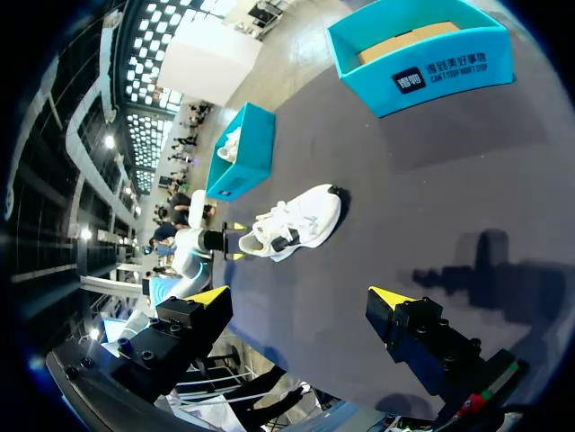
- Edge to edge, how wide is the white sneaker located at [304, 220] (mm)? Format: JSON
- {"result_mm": 111}
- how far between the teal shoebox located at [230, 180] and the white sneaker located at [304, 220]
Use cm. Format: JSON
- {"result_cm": 42.3}
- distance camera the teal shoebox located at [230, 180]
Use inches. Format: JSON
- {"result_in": 26.0}
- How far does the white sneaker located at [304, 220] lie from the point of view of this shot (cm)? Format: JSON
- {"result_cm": 37.1}
